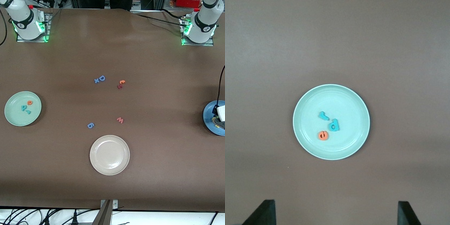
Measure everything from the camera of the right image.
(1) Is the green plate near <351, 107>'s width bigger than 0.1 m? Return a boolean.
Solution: True
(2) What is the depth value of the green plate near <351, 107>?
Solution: 54.7 cm
